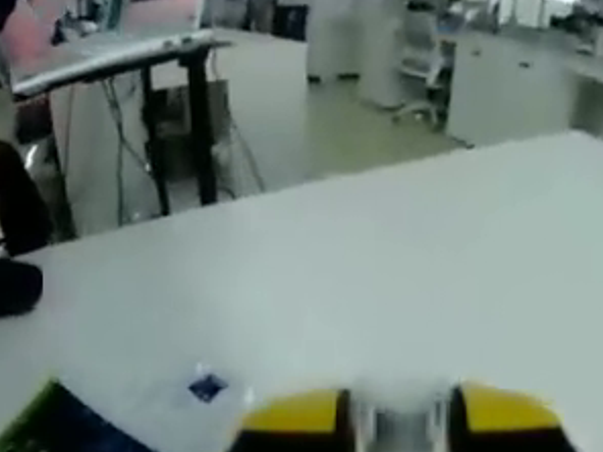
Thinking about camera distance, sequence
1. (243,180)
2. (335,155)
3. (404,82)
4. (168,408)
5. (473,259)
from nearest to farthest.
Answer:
(168,408), (473,259), (243,180), (335,155), (404,82)

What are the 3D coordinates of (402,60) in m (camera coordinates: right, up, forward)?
(0.762, 1.322, 3.149)

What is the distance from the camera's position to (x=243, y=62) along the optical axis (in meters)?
1.79

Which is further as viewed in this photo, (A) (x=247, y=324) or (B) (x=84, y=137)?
(B) (x=84, y=137)

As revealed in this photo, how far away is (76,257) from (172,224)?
115 mm

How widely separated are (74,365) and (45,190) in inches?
74.97

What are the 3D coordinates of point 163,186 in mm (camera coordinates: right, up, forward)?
(-553, 149, 1642)

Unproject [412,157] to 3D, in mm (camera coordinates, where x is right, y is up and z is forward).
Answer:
(670, 418, 2524)

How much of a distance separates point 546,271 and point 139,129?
5.427 feet

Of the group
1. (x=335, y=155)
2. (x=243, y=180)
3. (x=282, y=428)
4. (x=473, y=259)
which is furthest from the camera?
(x=335, y=155)

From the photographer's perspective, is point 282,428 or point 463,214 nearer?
point 282,428

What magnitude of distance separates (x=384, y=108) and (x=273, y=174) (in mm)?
1783

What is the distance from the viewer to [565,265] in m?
0.36

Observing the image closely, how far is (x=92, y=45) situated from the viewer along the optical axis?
57.3 cm

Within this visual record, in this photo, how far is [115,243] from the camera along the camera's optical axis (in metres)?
0.43

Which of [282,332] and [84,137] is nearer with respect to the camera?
[282,332]

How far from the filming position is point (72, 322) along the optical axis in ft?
1.06

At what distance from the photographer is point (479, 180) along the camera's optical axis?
545mm

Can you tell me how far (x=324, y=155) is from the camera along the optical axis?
254.7cm

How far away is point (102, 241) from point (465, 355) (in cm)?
37.3

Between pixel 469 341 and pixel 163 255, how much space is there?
0.951 ft

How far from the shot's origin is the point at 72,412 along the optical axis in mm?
242

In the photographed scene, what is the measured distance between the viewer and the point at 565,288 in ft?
1.10
